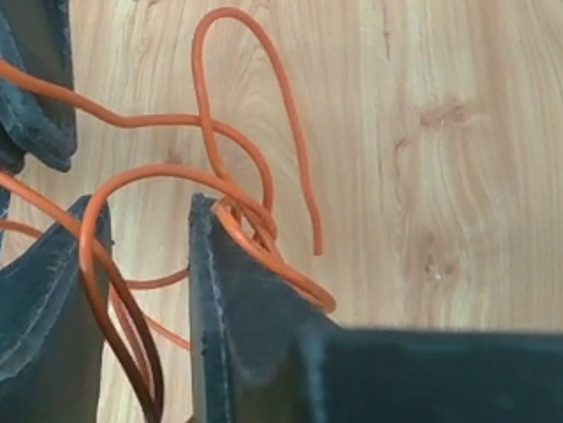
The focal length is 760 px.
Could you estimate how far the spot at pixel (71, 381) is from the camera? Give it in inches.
3.9 inches.
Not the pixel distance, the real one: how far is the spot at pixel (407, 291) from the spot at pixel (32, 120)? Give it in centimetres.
34.5 centimetres.
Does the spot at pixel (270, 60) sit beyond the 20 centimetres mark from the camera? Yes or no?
Yes.
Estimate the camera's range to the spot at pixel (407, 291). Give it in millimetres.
429 millimetres.
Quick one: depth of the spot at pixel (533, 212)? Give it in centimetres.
43.1 centimetres.
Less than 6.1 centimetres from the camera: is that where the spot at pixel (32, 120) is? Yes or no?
No.
